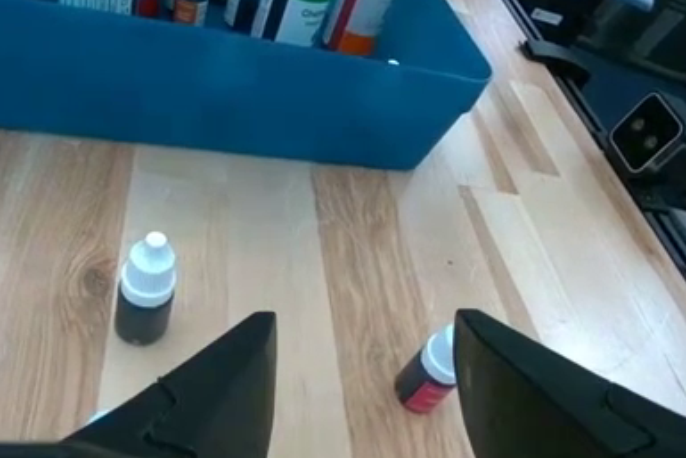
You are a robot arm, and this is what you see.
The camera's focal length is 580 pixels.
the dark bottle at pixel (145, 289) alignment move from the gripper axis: 6.7 cm to the left, then 2.5 cm down
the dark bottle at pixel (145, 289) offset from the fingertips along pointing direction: 7.6 cm
